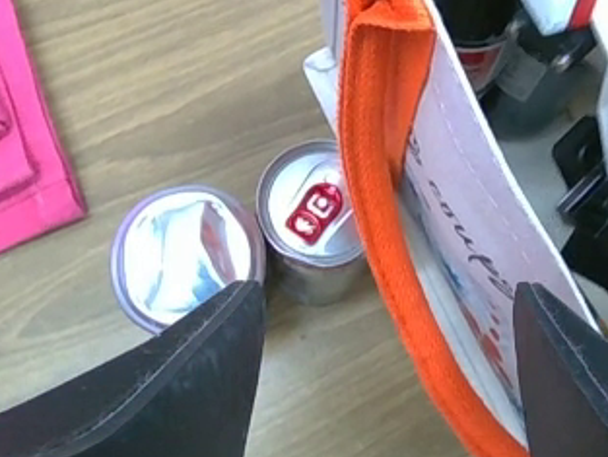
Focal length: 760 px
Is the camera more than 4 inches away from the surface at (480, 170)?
yes
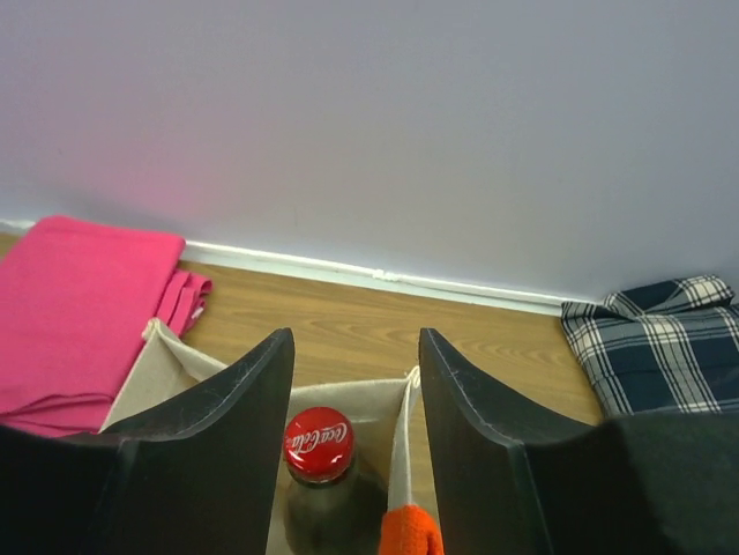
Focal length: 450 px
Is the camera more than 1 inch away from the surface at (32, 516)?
yes
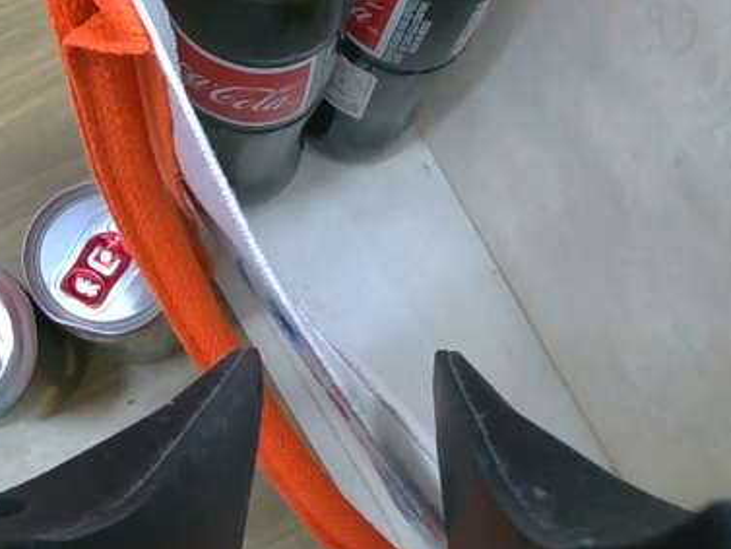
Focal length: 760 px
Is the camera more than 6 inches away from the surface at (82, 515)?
no
